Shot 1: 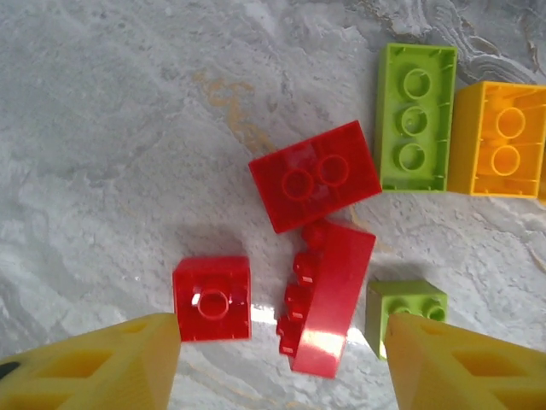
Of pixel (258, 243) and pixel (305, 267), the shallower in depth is pixel (305, 267).
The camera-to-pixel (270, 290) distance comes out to 16cm.
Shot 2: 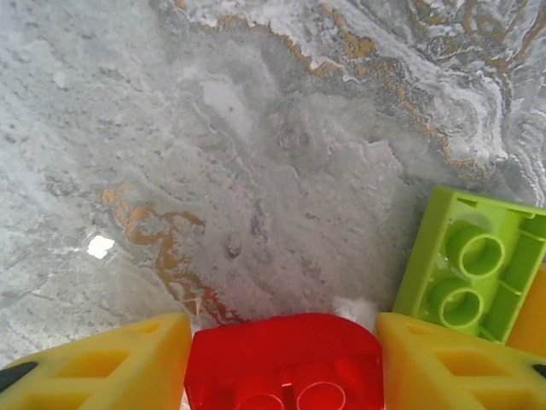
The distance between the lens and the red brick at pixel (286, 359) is 8cm.
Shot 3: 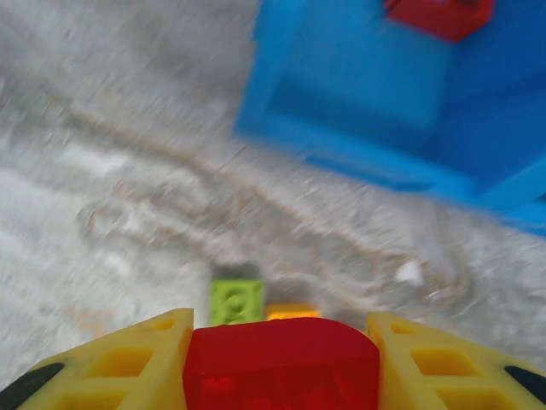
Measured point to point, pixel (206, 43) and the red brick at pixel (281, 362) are 20cm apart.
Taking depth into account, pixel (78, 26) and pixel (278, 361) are 22cm apart.
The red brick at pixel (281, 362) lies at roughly 7cm from the camera.
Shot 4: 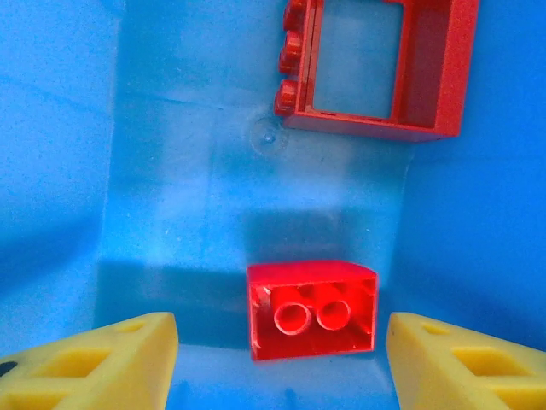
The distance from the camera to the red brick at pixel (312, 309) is 12cm.
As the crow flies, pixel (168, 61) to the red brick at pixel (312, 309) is 11cm.
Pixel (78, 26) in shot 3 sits 20cm from the camera.
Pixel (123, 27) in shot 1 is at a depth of 14cm.
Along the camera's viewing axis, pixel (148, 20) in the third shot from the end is 8cm out.
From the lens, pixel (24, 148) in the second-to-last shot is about 19cm away.
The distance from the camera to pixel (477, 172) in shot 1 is 14cm.
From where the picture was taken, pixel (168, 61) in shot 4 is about 13cm away.
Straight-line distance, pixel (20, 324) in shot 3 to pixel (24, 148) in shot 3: 10cm.
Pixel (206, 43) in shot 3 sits 21cm from the camera.
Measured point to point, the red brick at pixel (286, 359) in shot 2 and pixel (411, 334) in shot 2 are 3cm apart.
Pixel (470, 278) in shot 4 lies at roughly 11cm from the camera.
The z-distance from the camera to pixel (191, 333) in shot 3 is 8cm.
